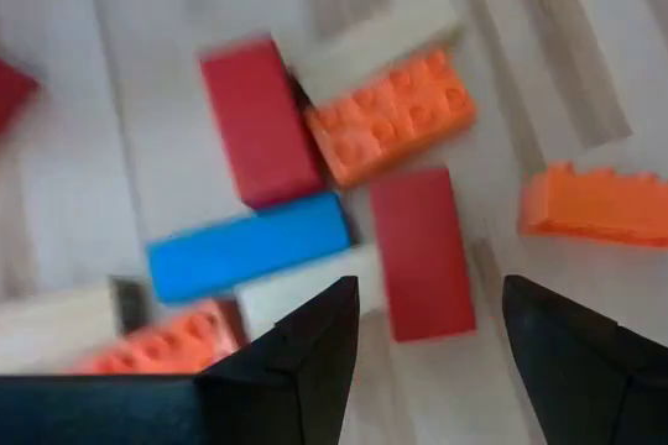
- Sweeping across the picture rightward, which of the blue bar or the smooth red rectangular plastic block seen at column 423, row 261 gets touched first?
a. the blue bar
b. the smooth red rectangular plastic block
- a
- Moving your eyes downward from the top of the picture, which do you hit first: the blue bar or the orange block seen at column 382, row 122?
a. the orange block
b. the blue bar
- a
- Sweeping your eyes left to right across the picture, which one do you see second, the blue bar or the orange block seen at column 382, row 122?
a. the blue bar
b. the orange block
- b
